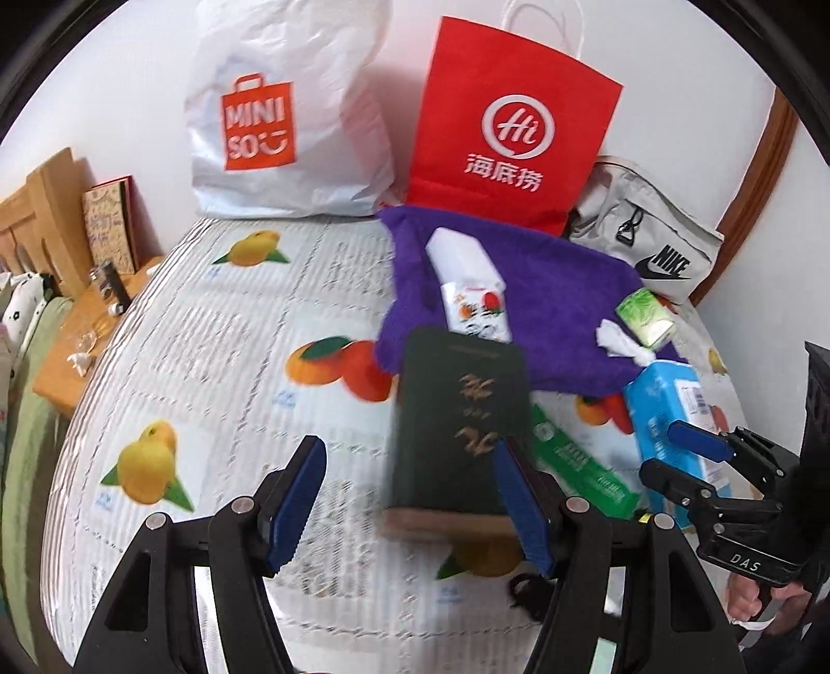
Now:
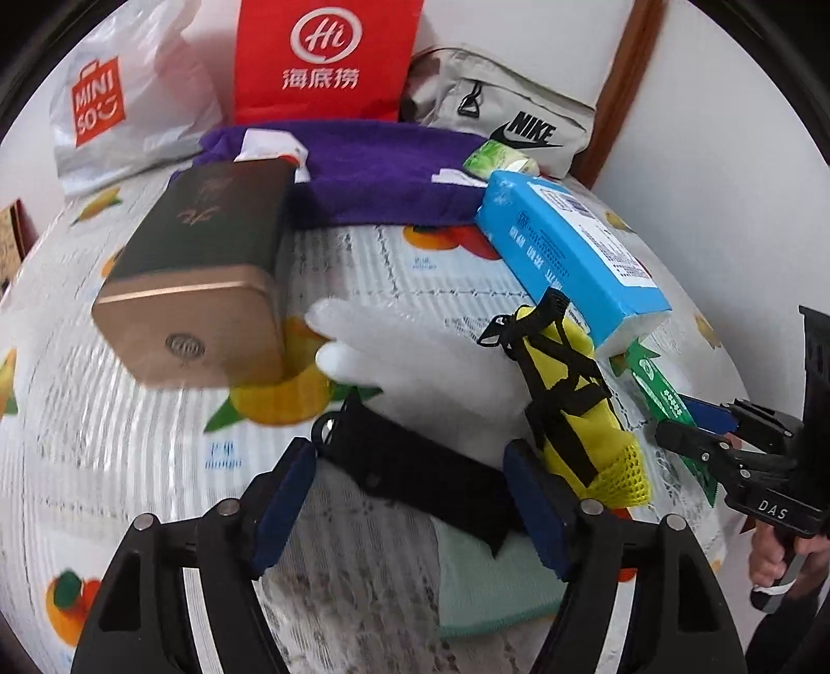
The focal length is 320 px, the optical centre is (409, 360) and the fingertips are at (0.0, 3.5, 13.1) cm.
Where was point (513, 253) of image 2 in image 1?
[644, 435]
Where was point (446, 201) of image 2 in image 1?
[612, 381]
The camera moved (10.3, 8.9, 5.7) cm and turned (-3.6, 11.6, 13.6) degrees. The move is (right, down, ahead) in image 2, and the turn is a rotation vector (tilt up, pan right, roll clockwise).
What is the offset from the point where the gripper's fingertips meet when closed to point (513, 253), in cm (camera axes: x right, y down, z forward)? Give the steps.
Same point in image 1: (644, 435)
Lens distortion: too large to triangulate
Depth by eye ≈ 22.3 cm
Right of the camera ≈ 7.9 cm
Down from the camera ≈ -8.1 cm
From the fingertips = (right, down, depth) - fingertips = (7.9, -8.1, 22.3) - (0.0, 3.5, 13.1) = (7.9, -11.6, 9.2) cm
If I closed now, would that point be between the fingertips? no
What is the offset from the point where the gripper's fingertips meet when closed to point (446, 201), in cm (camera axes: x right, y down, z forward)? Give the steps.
Same point in image 1: (612, 381)
Lens distortion: too large to triangulate
Depth by eye ≈ 22.6 cm
Right of the camera ≈ 2.9 cm
Down from the camera ≈ -12.3 cm
From the fingertips = (right, down, depth) - fingertips = (2.9, -12.3, 22.6) - (0.0, 3.5, 13.1) = (2.9, -15.8, 9.5) cm
If I closed now, would that point be between the fingertips? no
